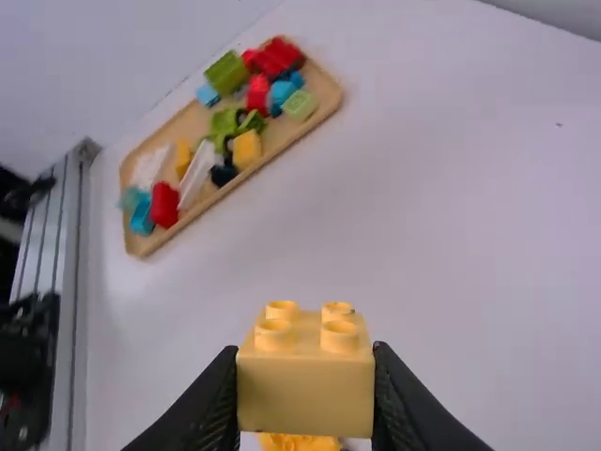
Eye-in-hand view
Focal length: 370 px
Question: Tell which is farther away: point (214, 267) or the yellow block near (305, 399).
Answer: point (214, 267)

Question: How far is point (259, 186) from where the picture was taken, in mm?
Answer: 472

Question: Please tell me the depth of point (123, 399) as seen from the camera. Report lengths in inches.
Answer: 16.0

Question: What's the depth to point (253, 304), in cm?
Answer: 38.5

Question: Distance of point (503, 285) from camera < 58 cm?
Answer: yes

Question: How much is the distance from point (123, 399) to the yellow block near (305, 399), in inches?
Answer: 16.1

